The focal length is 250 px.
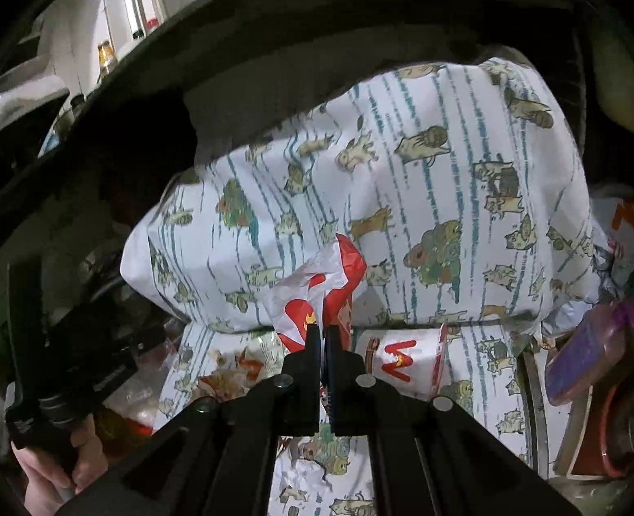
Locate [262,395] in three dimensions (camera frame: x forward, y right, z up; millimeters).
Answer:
(70, -18, -44)

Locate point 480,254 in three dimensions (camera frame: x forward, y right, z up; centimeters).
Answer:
(22.5, 17.3, 0.5)

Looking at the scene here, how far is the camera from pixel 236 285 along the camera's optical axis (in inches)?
13.46

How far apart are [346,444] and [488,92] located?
39.4 centimetres

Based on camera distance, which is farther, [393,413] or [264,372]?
[264,372]

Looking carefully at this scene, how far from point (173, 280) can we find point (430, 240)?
0.38 metres

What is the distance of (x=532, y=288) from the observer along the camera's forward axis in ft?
0.68

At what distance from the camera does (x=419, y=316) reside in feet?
0.95

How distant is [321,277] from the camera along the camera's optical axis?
0.497 ft

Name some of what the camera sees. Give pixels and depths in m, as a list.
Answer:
- patterned cloth (462, 198): 0.199 m

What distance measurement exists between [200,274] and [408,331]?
0.952 feet

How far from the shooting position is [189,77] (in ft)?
1.18

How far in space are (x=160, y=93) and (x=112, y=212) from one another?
0.44 meters

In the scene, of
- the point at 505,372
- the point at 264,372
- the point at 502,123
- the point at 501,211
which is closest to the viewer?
the point at 502,123

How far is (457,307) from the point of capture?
26.9cm

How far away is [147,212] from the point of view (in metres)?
0.42

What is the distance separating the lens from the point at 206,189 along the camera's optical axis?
0.37 metres

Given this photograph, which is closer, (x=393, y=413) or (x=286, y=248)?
(x=393, y=413)
